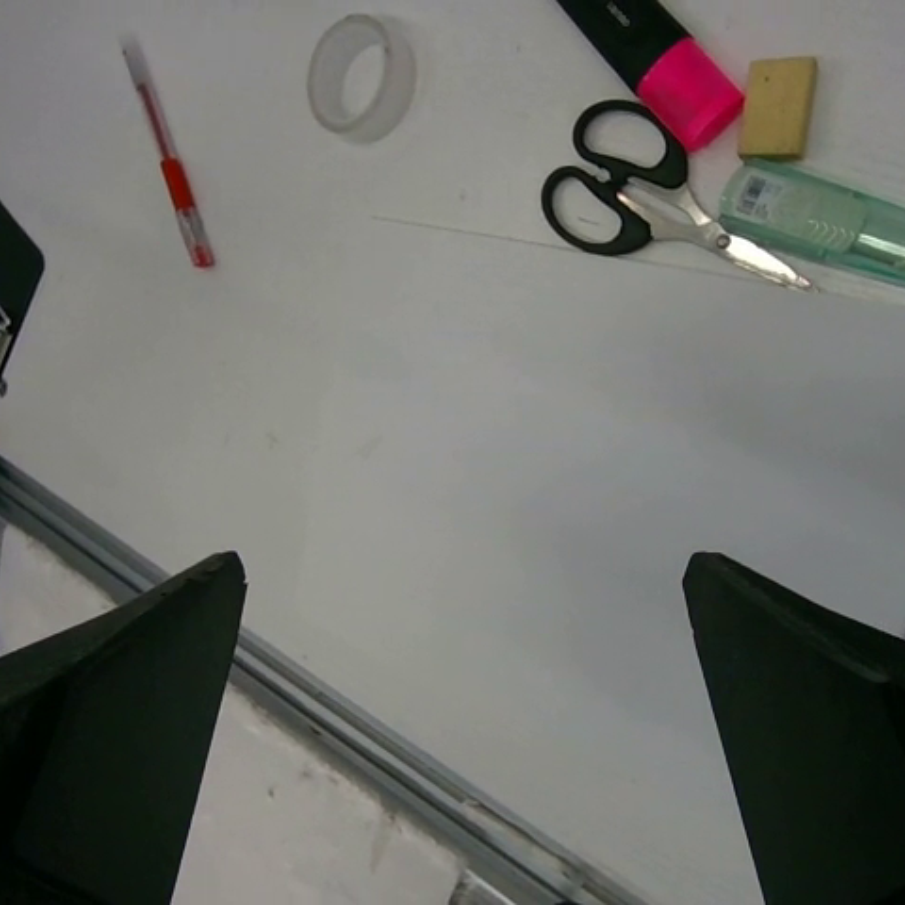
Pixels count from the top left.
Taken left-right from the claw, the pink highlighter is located 7 cm right.
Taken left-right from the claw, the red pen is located 16 cm left.
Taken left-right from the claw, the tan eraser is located 11 cm right.
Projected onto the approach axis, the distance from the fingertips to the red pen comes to 32 cm.
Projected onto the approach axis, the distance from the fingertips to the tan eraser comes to 18 cm.
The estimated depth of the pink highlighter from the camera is 27 cm.
